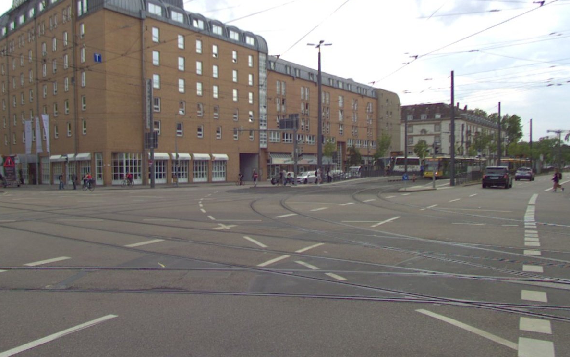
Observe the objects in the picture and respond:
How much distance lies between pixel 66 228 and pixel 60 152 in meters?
49.2

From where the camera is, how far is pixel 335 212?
19944 millimetres

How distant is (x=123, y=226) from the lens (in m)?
15.1

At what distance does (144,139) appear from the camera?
174 ft

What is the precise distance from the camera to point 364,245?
1064cm

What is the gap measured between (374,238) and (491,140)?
51.2 metres

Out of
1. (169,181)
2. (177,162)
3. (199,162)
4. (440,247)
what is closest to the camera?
(440,247)

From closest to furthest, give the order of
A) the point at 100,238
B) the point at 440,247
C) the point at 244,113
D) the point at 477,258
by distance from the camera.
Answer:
1. the point at 477,258
2. the point at 440,247
3. the point at 100,238
4. the point at 244,113

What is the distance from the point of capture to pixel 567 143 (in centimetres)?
3943

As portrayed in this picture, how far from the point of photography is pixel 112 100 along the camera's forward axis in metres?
52.0

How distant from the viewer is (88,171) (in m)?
54.5

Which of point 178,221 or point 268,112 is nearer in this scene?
point 178,221

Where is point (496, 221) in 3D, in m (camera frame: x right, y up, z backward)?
(6.47, -1.30, -15.81)

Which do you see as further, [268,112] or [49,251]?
[268,112]

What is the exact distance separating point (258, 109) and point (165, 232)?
207 feet

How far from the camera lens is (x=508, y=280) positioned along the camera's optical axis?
7.27 meters

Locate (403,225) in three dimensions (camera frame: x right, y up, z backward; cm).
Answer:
(340, -135, -1459)

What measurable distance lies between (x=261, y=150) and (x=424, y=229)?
207 ft

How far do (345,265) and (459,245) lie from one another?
11.5ft

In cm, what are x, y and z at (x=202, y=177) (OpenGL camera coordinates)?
(-1149, 15, -6564)

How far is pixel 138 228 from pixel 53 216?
21.8 ft

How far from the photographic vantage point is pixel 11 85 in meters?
69.6

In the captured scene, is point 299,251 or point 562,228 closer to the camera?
point 299,251
